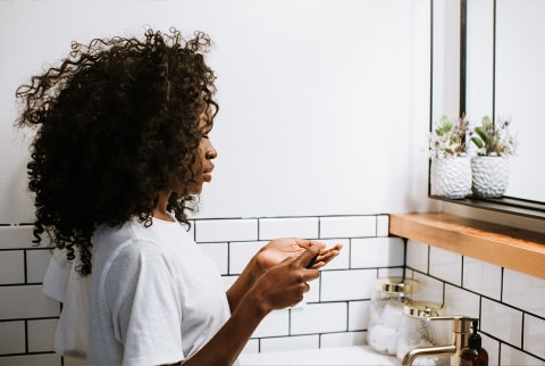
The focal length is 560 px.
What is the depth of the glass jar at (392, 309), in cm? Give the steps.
Endpoints: (400, 277), (375, 351)
Physical span ≈ 19.6 cm
Apparent span = √((400 − 375)² + (351 − 277)²) = 78 px
Depth = focal length × physical span ÷ apparent span = 560 × 19.6 ÷ 78 = 140.7 cm
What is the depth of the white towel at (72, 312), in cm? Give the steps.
Endpoints: (65, 250), (61, 355)
Physical span ≈ 19.6 cm
Apparent span = √((65 − 61)² + (355 − 250)²) = 105 px
Depth = focal length × physical span ÷ apparent span = 560 × 19.6 ÷ 105 = 104.5 cm
